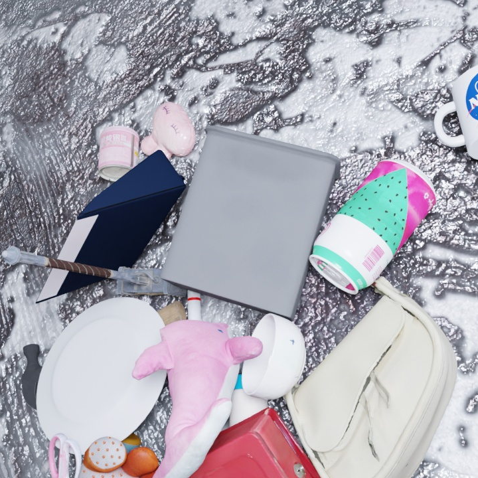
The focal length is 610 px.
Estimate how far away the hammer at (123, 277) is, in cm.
81.9
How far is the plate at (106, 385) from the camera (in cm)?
90.3
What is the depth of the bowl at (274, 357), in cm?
76.4
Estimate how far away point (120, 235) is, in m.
0.86
